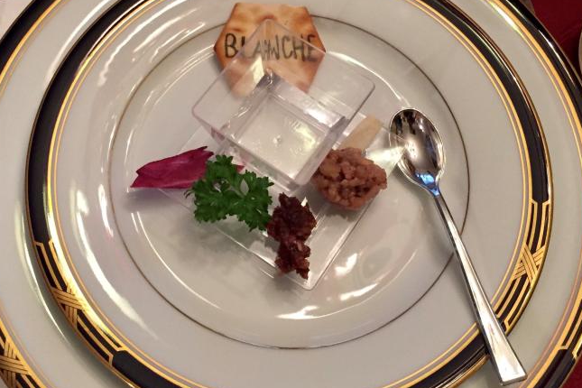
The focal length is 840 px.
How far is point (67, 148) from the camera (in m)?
0.34
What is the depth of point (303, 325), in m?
0.33
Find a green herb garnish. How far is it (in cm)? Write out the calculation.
Location: (231, 194)
Endpoints: (194, 182), (268, 207)
Size in pixels = sqrt((268 - 194)^2 + (207 - 182)^2) = 78 px
True size ≈ 3.1 cm
Distance = focal length * true size / size in pixels = 840 * 3.1 / 78 = 33.4 cm
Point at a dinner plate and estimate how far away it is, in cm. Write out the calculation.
Location: (234, 283)
Endpoints: (32, 186), (548, 222)
Size in pixels = sqrt((548 - 32)^2 + (222 - 186)^2) = 517 px
True size ≈ 21.1 cm
Distance = focal length * true size / size in pixels = 840 * 21.1 / 517 = 34.3 cm
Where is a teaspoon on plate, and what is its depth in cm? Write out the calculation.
Location: (427, 177)
Endpoints: (402, 109), (513, 380)
Size in pixels = sqrt((513 - 402)^2 + (380 - 109)^2) = 293 px
True size ≈ 12.3 cm
Distance = focal length * true size / size in pixels = 840 * 12.3 / 293 = 35.3 cm
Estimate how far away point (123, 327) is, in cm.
31.4
